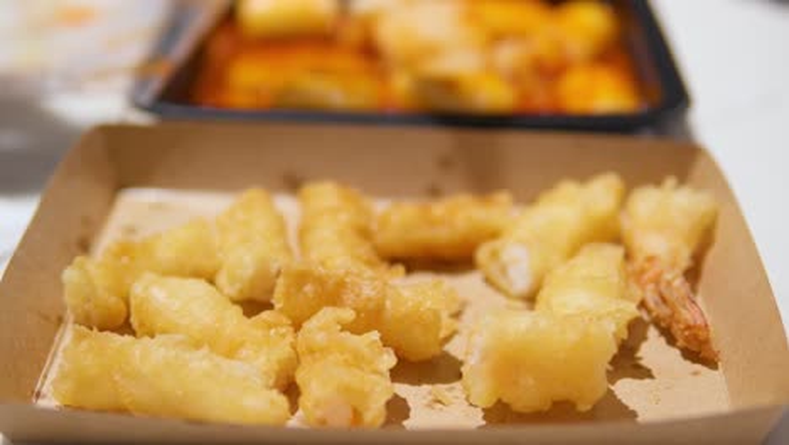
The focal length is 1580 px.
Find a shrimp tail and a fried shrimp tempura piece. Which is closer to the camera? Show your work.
Shrimp tail: at (675, 307), depth: about 46.6 cm
Fried shrimp tempura piece: at (162, 380), depth: about 41.2 cm
Comparison: 41.2 < 46.6
Answer: fried shrimp tempura piece
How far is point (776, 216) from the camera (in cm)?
53.5
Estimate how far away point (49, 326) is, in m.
0.462
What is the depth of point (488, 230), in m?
0.507
